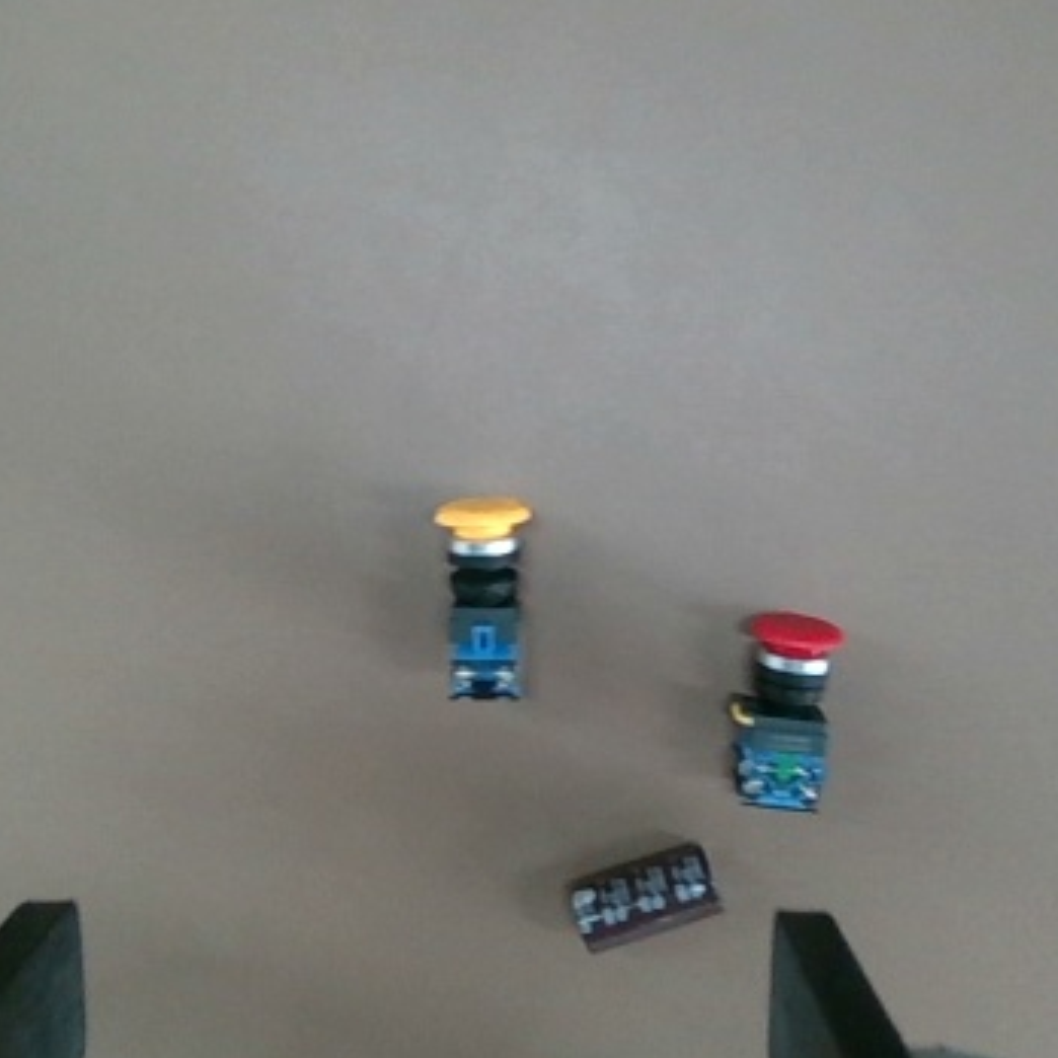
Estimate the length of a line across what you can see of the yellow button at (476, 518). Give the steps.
Real size: about 3.8 cm
Opposite edges: (436, 518), (530, 518)
Size in pixels = 530 - 436 = 94 px
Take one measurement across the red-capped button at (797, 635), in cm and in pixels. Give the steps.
Real size: about 3.6 cm
Opposite edges: (755, 635), (843, 635)
Size in pixels = 843 - 755 = 88 px
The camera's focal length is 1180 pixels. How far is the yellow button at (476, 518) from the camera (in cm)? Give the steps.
Depth = focal length * real size / size in pixels = 1180 * 3.8 / 94 = 47.7 cm
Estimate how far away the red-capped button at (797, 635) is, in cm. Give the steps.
Depth = focal length * real size / size in pixels = 1180 * 3.6 / 88 = 48.3 cm
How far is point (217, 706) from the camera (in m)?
0.521
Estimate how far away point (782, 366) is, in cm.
49.6
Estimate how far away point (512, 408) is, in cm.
50.2
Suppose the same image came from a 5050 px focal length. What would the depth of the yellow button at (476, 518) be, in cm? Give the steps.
Depth = focal length * real size / size in pixels = 5050 * 3.8 / 94 = 204.1 cm
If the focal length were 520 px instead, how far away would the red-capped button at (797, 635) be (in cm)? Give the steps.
Depth = focal length * real size / size in pixels = 520 * 3.6 / 88 = 21.3 cm
